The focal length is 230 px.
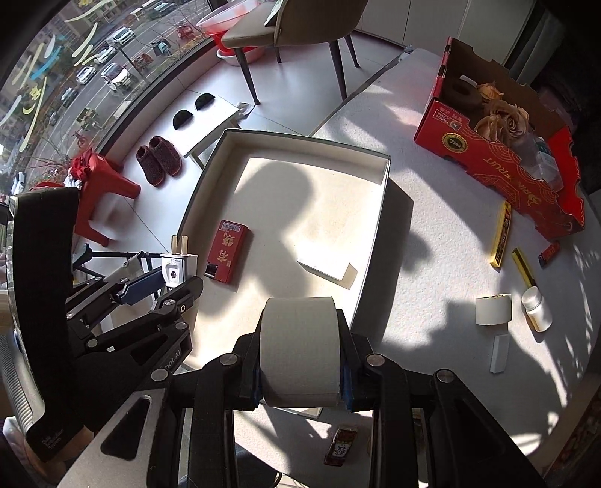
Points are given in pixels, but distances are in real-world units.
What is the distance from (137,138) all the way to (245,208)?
4.619ft

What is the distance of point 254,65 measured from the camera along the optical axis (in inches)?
40.70

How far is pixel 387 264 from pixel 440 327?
10.1 cm

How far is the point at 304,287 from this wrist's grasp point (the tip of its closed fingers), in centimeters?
11.8

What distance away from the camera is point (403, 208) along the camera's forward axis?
25.5cm

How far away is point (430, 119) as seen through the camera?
0.691ft

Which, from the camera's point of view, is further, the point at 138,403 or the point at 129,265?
the point at 129,265

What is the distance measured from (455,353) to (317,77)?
1295mm

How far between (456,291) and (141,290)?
0.325 meters

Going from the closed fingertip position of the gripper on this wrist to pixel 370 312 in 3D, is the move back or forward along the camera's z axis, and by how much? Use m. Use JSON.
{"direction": "forward", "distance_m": 0.112}

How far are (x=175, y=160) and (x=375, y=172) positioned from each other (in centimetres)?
101.1

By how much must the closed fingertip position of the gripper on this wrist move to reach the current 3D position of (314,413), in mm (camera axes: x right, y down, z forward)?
(11, 125, 70)

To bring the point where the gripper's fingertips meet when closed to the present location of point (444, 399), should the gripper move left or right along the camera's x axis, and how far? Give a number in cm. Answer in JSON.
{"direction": "right", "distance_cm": 4.3}

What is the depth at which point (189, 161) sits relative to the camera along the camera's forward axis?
0.945 meters

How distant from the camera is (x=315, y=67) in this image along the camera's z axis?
38.13 inches

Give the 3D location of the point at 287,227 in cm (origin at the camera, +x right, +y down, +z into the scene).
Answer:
(-1.8, -3.3, 25.9)

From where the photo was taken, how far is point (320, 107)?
911 millimetres

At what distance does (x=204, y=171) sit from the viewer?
0.252 m

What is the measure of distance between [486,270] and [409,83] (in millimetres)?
325

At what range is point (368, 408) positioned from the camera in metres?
0.065

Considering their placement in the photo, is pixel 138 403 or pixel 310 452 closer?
pixel 138 403

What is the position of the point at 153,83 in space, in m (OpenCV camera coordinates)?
(-0.913, -1.060, 0.894)

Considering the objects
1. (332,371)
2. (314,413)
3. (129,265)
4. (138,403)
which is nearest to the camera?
(138,403)

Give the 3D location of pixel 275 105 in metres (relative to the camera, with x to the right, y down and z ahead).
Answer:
(-0.132, -0.730, 0.943)

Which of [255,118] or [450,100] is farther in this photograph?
[255,118]

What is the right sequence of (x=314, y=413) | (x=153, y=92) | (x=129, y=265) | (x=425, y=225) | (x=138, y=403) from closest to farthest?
(x=138, y=403)
(x=314, y=413)
(x=425, y=225)
(x=129, y=265)
(x=153, y=92)

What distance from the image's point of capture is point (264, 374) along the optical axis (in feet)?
0.257
